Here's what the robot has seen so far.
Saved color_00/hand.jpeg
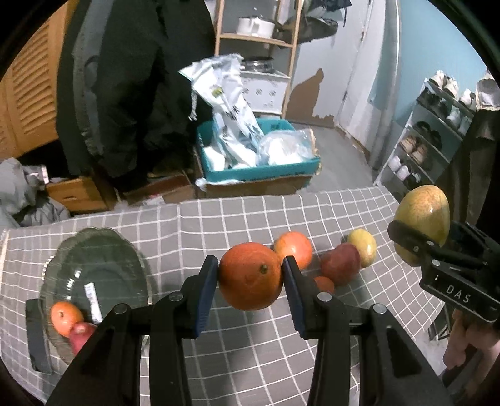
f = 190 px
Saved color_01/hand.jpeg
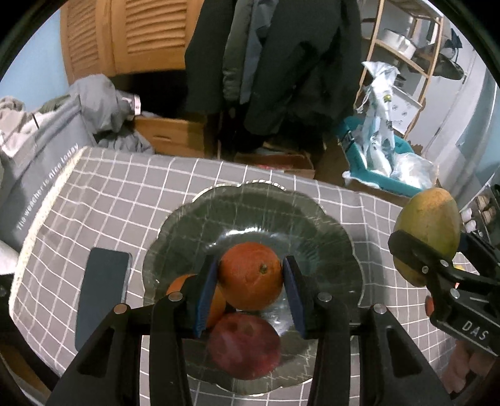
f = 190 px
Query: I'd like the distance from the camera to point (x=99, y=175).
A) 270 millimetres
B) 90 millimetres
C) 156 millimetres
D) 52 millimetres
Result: A
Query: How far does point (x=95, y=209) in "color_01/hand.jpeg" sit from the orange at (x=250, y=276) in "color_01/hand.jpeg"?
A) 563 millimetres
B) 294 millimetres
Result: B
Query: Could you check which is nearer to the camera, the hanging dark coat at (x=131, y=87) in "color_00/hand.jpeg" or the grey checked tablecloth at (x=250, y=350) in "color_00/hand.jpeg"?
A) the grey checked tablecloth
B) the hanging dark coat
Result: A
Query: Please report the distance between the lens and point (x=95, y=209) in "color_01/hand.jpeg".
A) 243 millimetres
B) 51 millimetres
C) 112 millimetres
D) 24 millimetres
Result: A
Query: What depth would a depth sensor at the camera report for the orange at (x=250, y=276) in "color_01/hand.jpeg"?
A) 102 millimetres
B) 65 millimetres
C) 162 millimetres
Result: A
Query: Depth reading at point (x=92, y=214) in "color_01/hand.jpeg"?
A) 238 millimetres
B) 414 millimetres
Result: A
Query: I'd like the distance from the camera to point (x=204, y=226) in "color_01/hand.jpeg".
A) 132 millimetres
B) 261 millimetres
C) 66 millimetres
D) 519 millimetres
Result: B
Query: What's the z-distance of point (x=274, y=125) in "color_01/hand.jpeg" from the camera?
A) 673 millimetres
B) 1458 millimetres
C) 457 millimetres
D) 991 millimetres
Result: C
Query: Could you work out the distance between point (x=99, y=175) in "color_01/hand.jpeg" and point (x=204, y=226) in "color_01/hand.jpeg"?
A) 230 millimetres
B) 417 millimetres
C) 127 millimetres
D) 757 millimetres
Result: A
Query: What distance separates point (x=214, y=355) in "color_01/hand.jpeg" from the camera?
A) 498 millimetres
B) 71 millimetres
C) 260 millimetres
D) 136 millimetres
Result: D
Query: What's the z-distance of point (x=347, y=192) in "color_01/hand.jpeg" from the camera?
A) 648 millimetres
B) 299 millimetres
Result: B
